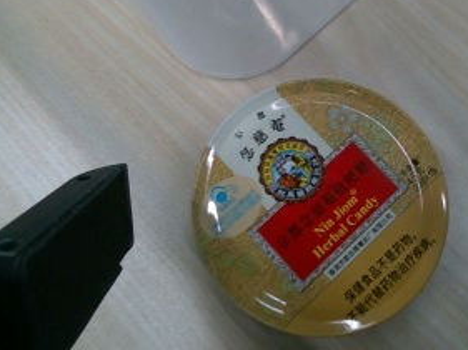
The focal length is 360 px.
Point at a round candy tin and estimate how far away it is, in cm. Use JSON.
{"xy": [320, 202], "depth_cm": 9.9}
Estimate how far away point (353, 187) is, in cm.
9.9
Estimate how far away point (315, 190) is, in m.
0.099
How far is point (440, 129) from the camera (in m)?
0.126
